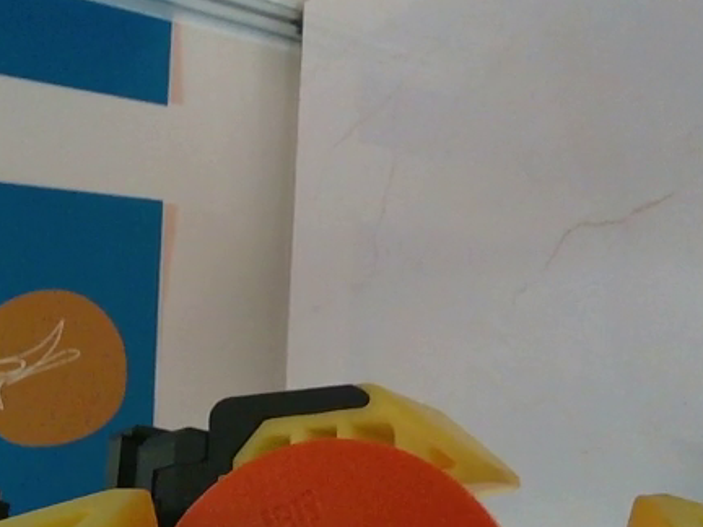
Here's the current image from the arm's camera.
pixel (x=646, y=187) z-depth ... 0.333 m
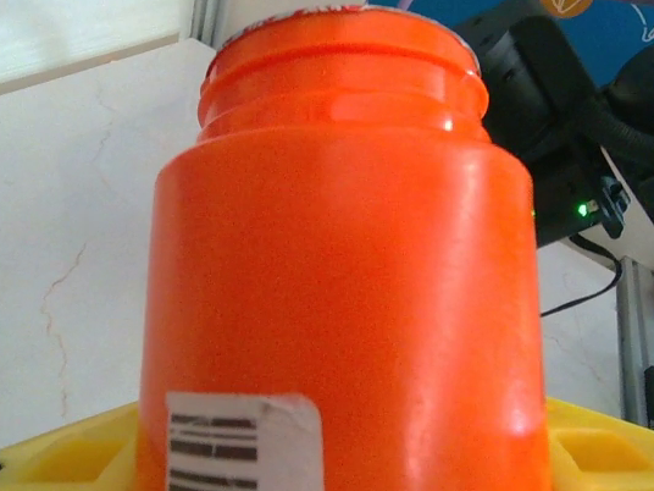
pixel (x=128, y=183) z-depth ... 0.469 m
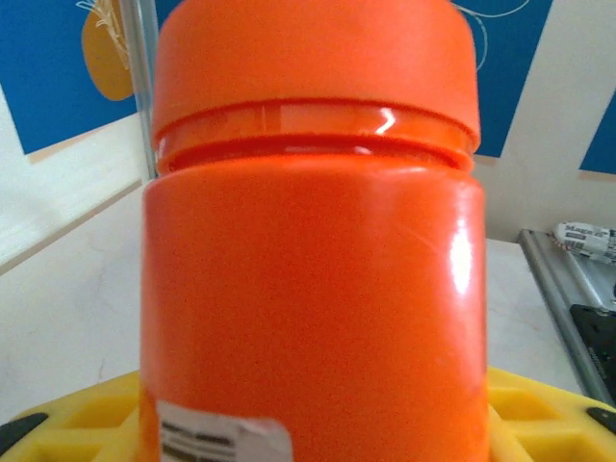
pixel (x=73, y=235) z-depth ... 0.580 m
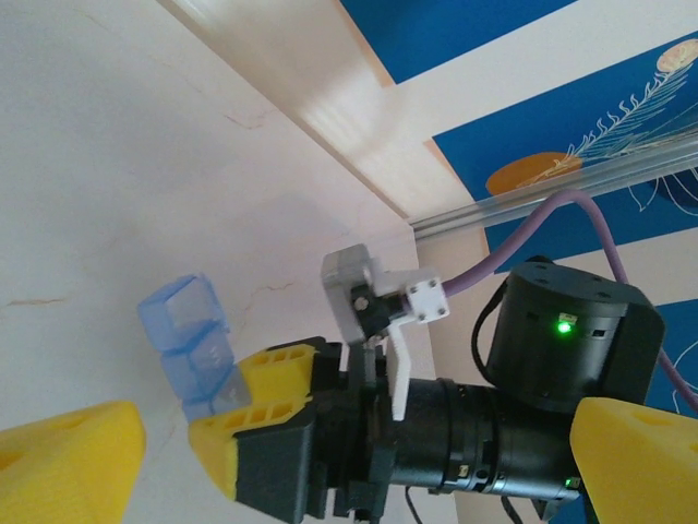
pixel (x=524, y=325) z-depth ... 0.201 m
